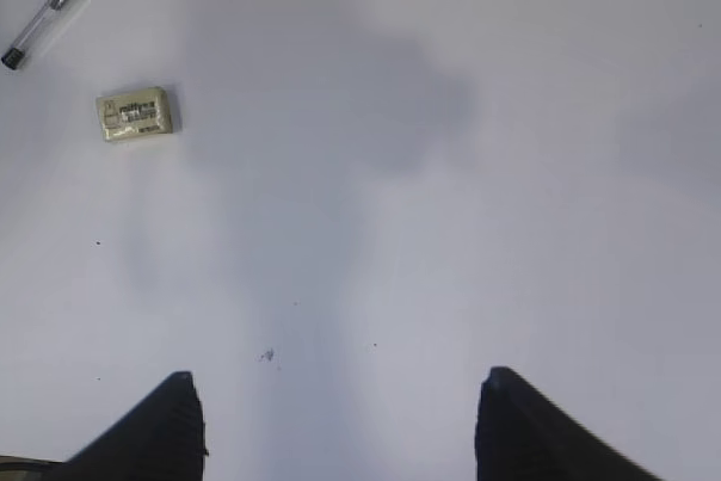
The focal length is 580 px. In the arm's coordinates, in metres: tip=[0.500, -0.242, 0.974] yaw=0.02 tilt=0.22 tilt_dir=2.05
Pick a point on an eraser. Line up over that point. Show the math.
Eraser: pixel (137, 113)
Where the gripper would land: (364, 234)
Offset right in the picture ≈ -0.111 m
Offset up in the picture ≈ 0.058 m
Picture right, in the arm's axes = (cos(yaw), sin(yaw)) = (cos(0.02), sin(0.02)) = (1.000, 0.020)
Picture up, in the arm's axes = (-sin(yaw), cos(yaw)) = (-0.020, 1.000)
Move = offset right × picture right + offset up × picture up = -0.111 × (1.000, 0.020) + 0.058 × (-0.020, 1.000) = (-0.112, 0.056) m
New position = tip + move = (0.500, -0.242) + (-0.112, 0.056) = (0.388, -0.186) m
Distance to move = √((-0.112)² + 0.056²) = 0.125 m
Lined up before moving (within 0.02 m)? 0.125 ≥ 0.02, so no
